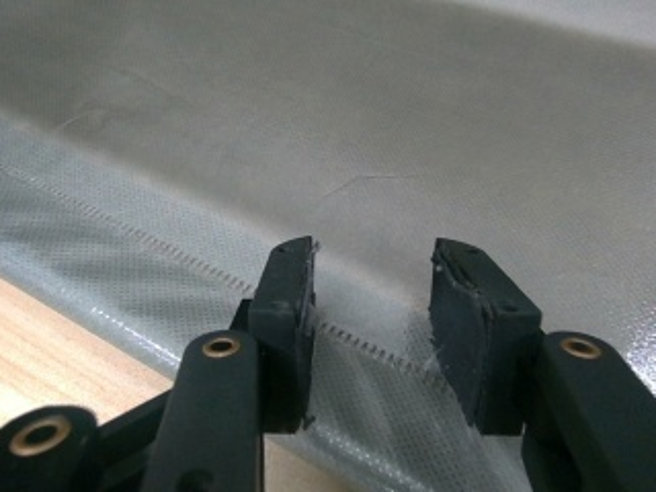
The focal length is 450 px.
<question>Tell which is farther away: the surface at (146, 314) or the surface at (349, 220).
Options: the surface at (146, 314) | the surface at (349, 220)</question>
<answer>the surface at (349, 220)</answer>
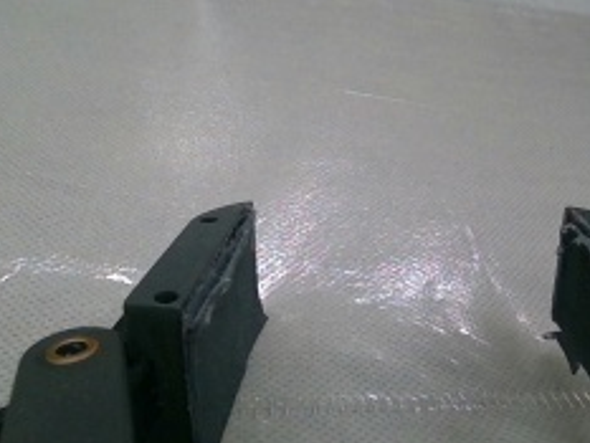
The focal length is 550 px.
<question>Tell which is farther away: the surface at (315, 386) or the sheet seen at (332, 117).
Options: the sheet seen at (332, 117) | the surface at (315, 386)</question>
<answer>the sheet seen at (332, 117)</answer>
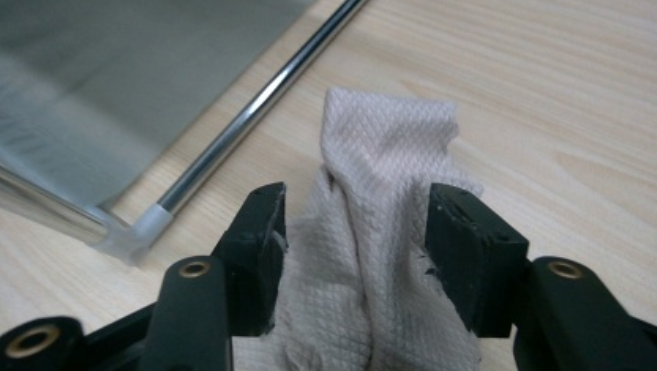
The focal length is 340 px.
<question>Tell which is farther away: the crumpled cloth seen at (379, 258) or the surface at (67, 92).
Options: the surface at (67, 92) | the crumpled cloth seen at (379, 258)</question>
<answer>the surface at (67, 92)</answer>
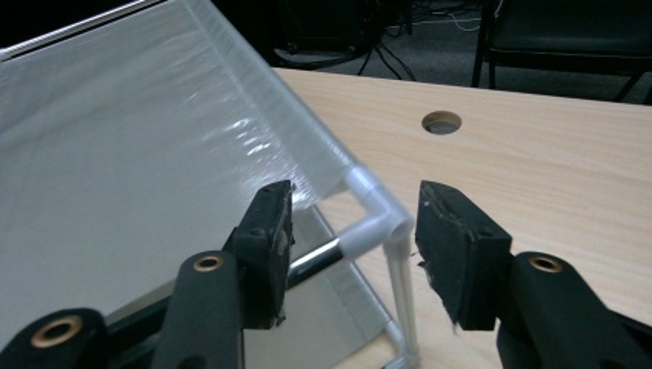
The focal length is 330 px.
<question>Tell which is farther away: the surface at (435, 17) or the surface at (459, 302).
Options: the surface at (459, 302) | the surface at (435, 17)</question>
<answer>the surface at (435, 17)</answer>
